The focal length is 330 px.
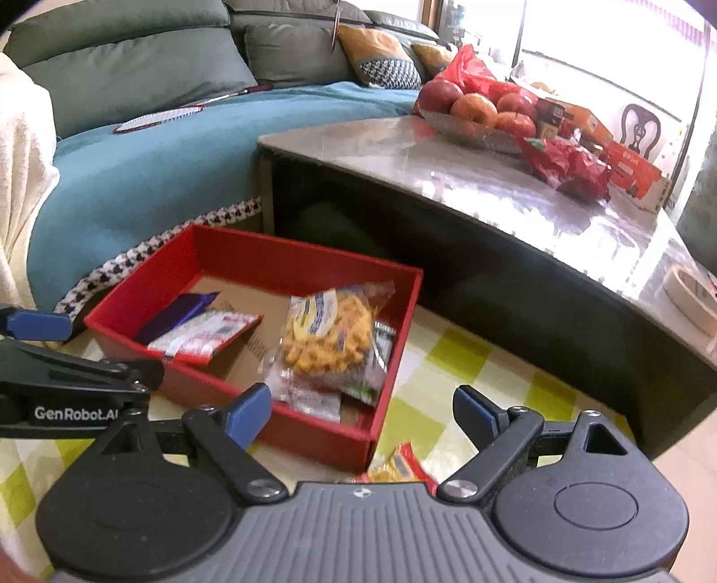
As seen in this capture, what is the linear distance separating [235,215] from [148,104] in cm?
58.3

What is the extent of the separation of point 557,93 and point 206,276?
5.657 ft

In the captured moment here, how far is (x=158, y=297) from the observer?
0.331 metres

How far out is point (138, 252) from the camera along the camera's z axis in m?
0.305

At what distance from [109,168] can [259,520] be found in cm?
41.9

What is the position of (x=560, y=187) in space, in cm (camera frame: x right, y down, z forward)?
(28.1, -17.5, 38.8)

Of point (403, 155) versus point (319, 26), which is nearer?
point (403, 155)

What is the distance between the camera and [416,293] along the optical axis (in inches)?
11.45

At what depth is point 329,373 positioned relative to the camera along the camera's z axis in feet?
0.801

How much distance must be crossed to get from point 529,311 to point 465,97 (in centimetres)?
38.0

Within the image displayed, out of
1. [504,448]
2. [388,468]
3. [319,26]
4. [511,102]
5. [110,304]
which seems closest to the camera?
[504,448]

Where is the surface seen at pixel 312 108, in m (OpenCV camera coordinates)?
(-0.091, -0.378, 0.537)

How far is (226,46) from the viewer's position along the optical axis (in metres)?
0.762

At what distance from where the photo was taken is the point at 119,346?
22.8cm

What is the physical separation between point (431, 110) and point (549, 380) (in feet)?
1.540

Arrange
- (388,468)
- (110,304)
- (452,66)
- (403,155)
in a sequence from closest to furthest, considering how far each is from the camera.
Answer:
(388,468) → (110,304) → (403,155) → (452,66)

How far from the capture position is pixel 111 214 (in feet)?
0.891

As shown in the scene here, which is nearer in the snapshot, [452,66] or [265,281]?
[265,281]

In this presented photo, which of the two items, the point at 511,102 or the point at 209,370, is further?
the point at 511,102

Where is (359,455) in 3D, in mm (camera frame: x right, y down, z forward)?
(-1, 96, 208)

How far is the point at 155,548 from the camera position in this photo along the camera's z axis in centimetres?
3.4

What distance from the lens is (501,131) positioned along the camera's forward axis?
0.431 meters

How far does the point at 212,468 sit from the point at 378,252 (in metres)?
0.331
